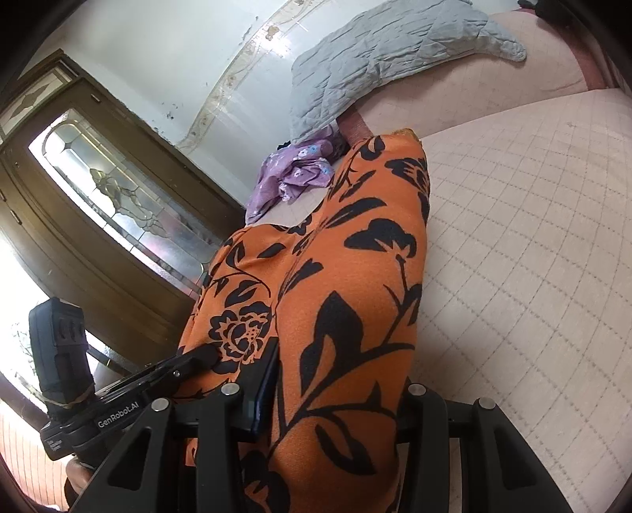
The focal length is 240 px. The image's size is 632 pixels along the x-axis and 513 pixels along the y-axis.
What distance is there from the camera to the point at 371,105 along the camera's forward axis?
0.438 m

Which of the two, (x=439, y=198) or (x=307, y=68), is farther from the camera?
(x=307, y=68)

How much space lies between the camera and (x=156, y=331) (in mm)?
851

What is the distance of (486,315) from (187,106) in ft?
4.283

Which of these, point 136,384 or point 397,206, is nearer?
point 397,206

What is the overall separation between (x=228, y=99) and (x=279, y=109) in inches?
9.72

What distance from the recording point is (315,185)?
1.960 feet

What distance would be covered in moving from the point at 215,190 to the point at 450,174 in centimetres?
112.6

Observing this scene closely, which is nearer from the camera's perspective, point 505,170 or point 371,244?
point 371,244

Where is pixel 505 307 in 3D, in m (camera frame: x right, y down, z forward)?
(0.147, 0.026, 0.150)

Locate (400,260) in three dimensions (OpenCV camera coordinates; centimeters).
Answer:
(2.6, -0.5, 7.5)

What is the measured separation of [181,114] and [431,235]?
4.114ft

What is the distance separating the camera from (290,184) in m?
0.606

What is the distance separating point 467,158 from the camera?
28.7cm

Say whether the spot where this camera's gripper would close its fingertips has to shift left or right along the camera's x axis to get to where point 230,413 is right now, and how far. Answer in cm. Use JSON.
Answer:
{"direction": "left", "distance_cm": 2.8}

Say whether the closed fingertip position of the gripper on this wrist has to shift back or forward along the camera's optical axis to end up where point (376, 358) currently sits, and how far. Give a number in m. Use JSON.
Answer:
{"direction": "back", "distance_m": 0.066}

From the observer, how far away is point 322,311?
0.221 ft

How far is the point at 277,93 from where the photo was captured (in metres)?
0.728

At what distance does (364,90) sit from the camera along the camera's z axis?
0.398 metres

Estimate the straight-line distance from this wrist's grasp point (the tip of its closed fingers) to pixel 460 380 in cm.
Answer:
11.3

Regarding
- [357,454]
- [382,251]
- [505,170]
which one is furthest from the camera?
[505,170]

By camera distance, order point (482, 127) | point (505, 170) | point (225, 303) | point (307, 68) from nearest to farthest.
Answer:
point (225, 303)
point (505, 170)
point (482, 127)
point (307, 68)

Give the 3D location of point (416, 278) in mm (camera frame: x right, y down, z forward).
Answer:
(32, 1, 76)

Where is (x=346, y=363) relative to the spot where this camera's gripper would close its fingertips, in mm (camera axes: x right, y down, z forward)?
(6, -13, -68)

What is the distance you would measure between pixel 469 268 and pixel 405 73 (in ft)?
1.319

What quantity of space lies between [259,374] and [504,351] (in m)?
0.166

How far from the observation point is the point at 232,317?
0.585 ft
